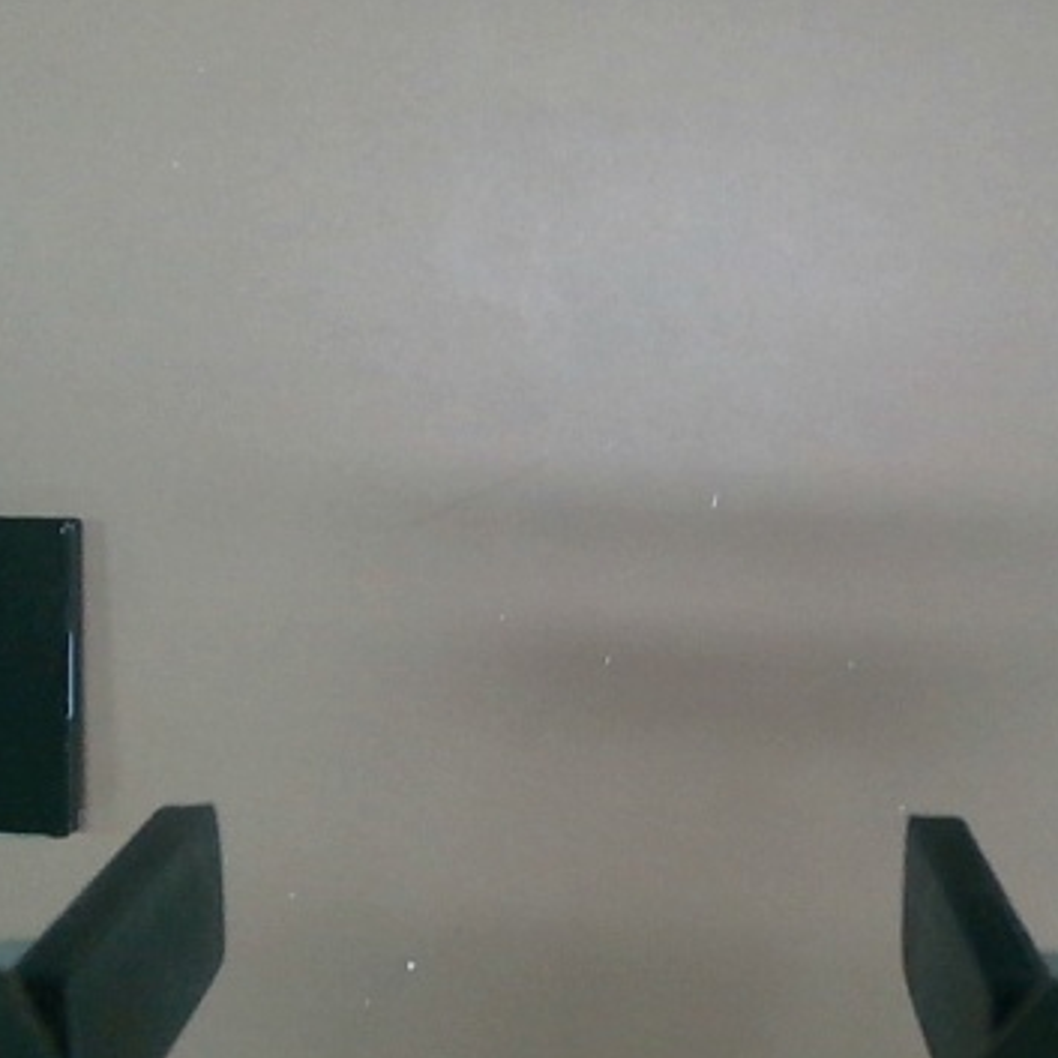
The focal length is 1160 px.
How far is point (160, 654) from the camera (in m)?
0.571
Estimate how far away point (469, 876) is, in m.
0.574
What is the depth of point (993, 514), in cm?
56.2
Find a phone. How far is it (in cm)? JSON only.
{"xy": [7, 609], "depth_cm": 56.6}
